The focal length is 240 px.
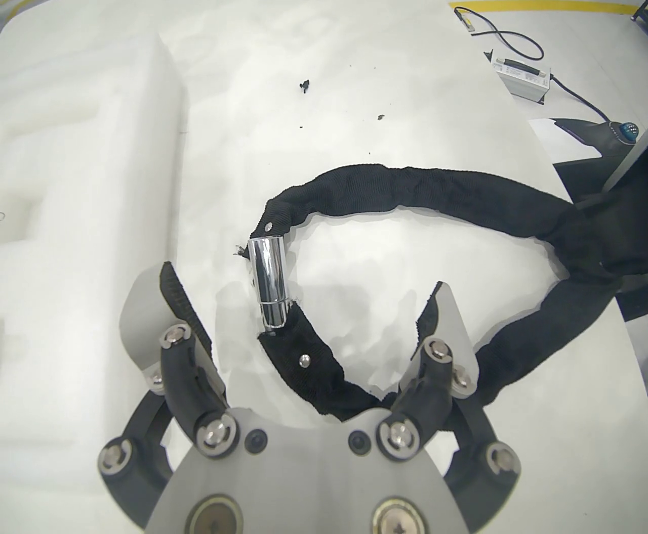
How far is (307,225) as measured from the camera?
0.574 feet

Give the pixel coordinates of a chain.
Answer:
(456, 193)

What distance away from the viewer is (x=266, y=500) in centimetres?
4.8

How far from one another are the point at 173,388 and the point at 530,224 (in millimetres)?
214

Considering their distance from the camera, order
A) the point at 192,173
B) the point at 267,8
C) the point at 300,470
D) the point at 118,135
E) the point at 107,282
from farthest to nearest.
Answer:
the point at 267,8 > the point at 192,173 > the point at 118,135 > the point at 107,282 > the point at 300,470

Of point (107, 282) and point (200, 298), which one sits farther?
point (200, 298)

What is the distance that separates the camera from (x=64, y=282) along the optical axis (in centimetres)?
13.1

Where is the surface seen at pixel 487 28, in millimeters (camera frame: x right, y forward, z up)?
(831, 1005, 1136)

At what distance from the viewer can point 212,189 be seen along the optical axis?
187mm

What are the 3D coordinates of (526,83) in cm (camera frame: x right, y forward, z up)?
(82.5, 83.1, 71.7)

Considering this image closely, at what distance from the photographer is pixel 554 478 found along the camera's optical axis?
12.7 centimetres

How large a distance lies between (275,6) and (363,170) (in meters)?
0.249

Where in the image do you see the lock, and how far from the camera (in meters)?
(268, 284), 0.126 meters

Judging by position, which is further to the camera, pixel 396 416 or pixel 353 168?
pixel 353 168

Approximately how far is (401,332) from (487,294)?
0.065 meters

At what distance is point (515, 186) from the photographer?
153mm

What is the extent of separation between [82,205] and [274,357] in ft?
0.503

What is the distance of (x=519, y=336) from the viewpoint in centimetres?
14.0

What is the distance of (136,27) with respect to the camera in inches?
9.84
